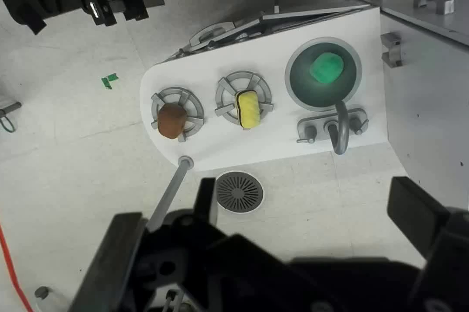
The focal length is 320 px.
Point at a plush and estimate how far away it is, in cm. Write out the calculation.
Pixel: (249, 109)
Edges: (245, 90), (251, 128)
Span in pixels = √((251 - 245)² + (128 - 90)²) = 38 px
Real span ≈ 8.2 cm
Depth = focal length · real span / span in pixels = 320 · 8.2 / 38 = 69.1 cm
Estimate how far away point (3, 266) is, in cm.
196.3
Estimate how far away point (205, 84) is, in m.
0.747
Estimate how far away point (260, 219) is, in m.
1.551
